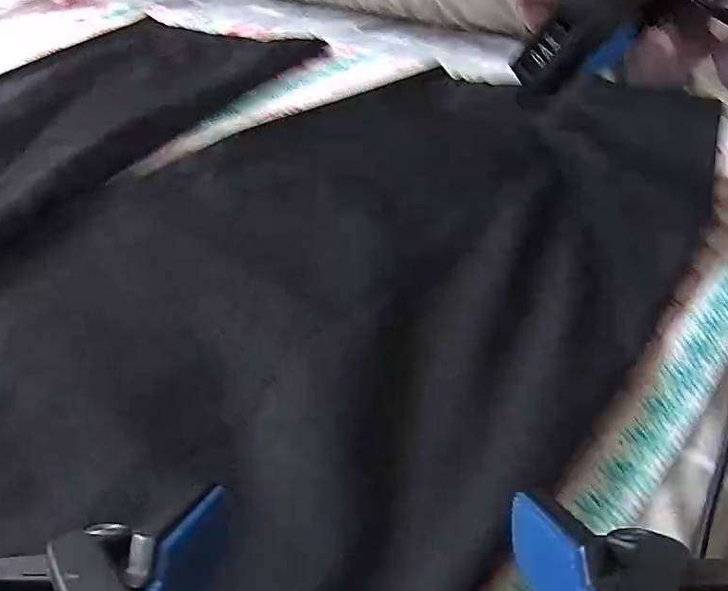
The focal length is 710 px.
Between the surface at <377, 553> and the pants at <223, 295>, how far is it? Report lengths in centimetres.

The distance is about 12.0 centimetres.

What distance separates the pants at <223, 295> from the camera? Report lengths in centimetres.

Roughly 25.5 centimetres.

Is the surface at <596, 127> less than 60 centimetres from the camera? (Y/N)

Y

